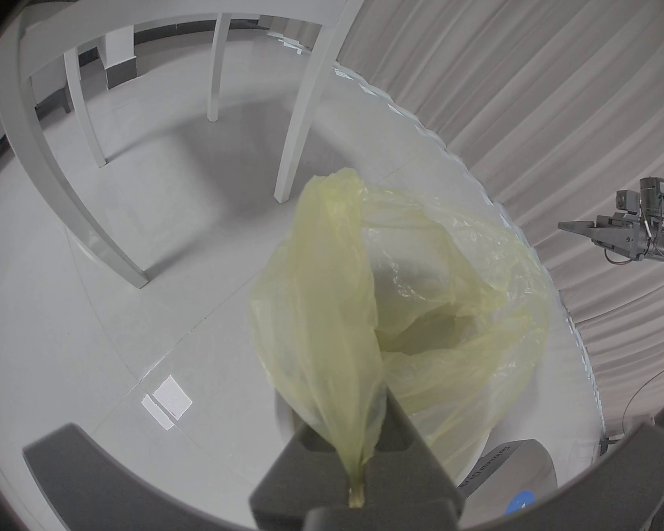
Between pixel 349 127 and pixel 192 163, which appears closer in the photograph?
pixel 192 163

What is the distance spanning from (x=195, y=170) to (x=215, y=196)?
100 mm

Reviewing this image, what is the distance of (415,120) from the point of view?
1.02m

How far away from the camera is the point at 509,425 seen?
42.9 cm

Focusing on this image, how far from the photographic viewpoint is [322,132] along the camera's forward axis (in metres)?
0.64

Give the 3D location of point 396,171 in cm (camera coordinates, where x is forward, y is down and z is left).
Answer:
(69.7, -34.5, -23.3)

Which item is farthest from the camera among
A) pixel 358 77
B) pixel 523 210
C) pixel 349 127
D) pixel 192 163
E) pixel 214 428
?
pixel 358 77

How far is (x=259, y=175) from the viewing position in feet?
1.56

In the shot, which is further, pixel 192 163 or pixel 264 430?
pixel 192 163

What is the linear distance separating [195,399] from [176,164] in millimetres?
498

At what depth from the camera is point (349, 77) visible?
1.03 m

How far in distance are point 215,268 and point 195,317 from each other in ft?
0.31

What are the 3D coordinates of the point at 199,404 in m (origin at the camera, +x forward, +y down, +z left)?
(0.262, 0.219, 0.215)

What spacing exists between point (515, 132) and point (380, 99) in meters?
0.78

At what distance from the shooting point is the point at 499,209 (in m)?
1.00

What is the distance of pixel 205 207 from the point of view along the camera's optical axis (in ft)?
1.30

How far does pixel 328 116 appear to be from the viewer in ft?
2.31

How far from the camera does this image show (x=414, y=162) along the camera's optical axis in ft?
2.59

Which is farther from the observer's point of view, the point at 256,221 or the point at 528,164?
the point at 528,164

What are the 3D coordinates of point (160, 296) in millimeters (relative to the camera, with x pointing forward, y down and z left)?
(304, 54, 300)

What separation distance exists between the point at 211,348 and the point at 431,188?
86.9 centimetres

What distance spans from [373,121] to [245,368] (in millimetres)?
1033

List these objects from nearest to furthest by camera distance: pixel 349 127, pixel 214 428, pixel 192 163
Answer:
pixel 214 428 < pixel 192 163 < pixel 349 127
